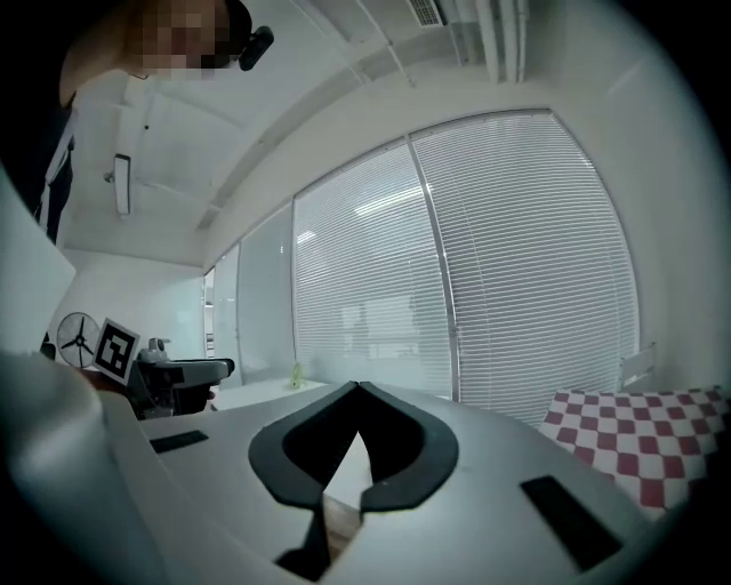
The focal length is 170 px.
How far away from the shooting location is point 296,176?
4.399 feet

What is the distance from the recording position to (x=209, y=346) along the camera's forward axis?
7.467 ft

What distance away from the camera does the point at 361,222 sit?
3.290 ft

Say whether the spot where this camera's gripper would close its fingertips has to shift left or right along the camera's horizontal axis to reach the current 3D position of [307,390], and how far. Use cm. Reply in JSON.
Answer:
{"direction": "left", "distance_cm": 32.0}

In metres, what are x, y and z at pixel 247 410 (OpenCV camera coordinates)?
(-0.527, 0.525, 0.593)

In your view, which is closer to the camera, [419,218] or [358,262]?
[419,218]

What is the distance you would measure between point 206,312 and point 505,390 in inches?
154.36

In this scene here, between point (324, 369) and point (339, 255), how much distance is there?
0.733 meters

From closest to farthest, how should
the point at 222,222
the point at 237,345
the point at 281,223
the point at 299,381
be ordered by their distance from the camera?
the point at 299,381, the point at 281,223, the point at 237,345, the point at 222,222

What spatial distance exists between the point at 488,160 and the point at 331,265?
3.621ft

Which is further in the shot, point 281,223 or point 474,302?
point 281,223

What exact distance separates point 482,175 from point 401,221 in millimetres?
509

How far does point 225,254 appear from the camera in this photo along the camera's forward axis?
6.546ft

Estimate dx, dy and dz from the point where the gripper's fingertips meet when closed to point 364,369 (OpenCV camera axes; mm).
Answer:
(4, 373, 809)

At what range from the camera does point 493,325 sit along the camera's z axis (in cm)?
66.1

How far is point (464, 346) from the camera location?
0.711 meters

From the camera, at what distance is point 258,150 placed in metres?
1.598

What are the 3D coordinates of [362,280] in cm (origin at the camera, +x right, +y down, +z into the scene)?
(-1.6, -7.2, 96.7)

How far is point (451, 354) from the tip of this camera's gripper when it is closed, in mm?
775

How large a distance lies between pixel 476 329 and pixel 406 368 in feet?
1.273

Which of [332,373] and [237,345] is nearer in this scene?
[332,373]

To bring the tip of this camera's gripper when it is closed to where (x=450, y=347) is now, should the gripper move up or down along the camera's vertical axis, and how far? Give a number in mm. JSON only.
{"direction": "down", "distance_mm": 200}

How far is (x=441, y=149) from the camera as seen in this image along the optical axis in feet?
2.616

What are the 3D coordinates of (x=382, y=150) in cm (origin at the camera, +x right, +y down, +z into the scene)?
(11.2, -97.2, 97.4)

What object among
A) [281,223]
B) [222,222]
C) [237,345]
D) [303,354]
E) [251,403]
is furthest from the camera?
[222,222]

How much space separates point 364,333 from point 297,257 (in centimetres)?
76.3

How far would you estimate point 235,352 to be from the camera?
1.638 meters
